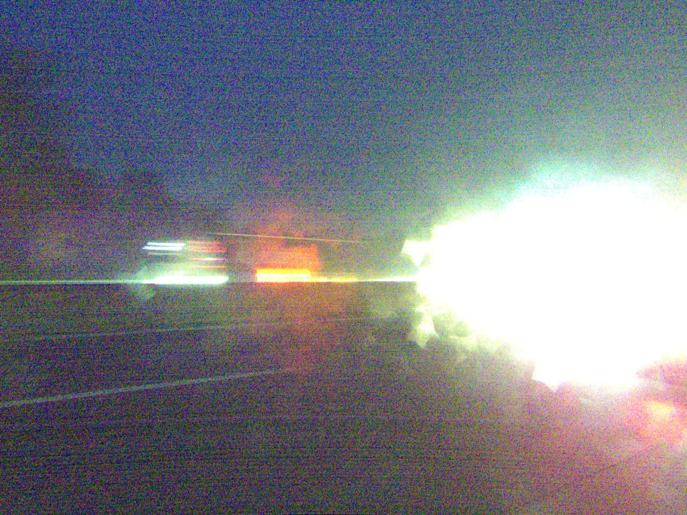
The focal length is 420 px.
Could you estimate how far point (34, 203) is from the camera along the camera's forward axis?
40585 mm

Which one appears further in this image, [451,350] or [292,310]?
[292,310]

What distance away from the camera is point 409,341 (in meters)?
7.82

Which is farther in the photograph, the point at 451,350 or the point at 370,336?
the point at 370,336

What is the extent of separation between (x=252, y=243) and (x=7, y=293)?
76.7ft

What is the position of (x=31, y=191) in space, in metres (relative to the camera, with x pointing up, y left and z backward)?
(6.19, 30.29, -40.35)

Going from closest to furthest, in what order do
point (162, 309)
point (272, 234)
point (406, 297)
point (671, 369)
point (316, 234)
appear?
point (671, 369), point (162, 309), point (406, 297), point (272, 234), point (316, 234)

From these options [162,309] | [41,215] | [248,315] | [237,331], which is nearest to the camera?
[237,331]

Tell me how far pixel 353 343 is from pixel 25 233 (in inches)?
1788

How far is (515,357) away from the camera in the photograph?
646 centimetres

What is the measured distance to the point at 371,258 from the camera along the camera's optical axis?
37.0 metres

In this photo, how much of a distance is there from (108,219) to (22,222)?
9343 millimetres

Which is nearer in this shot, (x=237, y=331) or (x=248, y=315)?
(x=237, y=331)

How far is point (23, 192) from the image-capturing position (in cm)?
4017

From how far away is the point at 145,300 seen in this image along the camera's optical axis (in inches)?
364

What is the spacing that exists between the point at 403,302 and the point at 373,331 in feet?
14.5

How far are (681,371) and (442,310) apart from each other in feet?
22.7

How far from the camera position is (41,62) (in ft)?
4.78

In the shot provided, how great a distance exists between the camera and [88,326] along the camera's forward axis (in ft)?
27.6

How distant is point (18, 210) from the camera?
40.1 m

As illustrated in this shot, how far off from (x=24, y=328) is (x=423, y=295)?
10.3 metres

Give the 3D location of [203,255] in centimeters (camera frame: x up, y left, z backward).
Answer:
(13, 988, -2959)

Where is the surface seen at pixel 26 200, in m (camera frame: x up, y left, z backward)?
(5.30, 30.81, -40.41)
